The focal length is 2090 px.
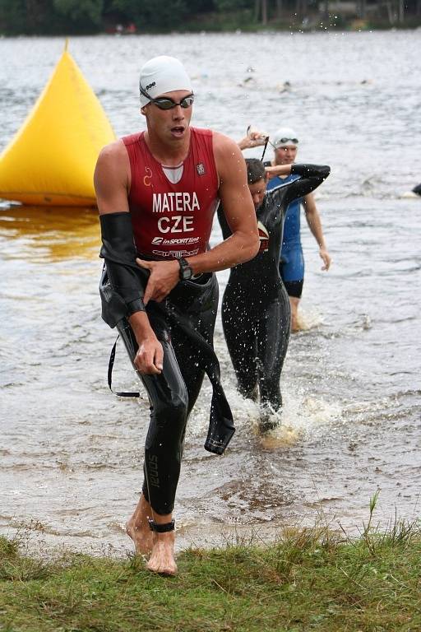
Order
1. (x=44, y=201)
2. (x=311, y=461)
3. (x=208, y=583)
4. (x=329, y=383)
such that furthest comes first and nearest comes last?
(x=44, y=201), (x=329, y=383), (x=311, y=461), (x=208, y=583)

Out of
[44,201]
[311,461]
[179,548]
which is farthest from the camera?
[44,201]

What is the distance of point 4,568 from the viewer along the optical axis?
26.5 ft

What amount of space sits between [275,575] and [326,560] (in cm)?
40

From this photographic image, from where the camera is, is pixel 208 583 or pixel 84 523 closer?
pixel 208 583

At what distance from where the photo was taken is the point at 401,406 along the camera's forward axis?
570 inches

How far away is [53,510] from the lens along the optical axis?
35.2 ft

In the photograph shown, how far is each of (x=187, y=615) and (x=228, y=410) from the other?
74.7 inches

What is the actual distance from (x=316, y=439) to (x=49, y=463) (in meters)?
1.81

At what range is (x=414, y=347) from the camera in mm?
17578

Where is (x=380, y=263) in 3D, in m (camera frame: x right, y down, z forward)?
(1.97, -0.61, 24.22)

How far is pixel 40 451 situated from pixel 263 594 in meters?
5.32

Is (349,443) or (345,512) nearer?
(345,512)

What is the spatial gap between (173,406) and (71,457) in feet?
15.3

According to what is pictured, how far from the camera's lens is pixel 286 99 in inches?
2680

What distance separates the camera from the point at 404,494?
1117cm

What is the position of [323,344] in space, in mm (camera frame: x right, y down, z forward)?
(965, 242, 17828)

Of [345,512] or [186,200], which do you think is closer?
[186,200]

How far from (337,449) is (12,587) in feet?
17.8

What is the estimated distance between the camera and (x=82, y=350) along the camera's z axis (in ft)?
58.0

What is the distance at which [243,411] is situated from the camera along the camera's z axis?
14.1 meters

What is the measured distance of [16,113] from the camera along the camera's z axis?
191 ft

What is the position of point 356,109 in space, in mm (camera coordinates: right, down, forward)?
(4309, -6105, 61656)
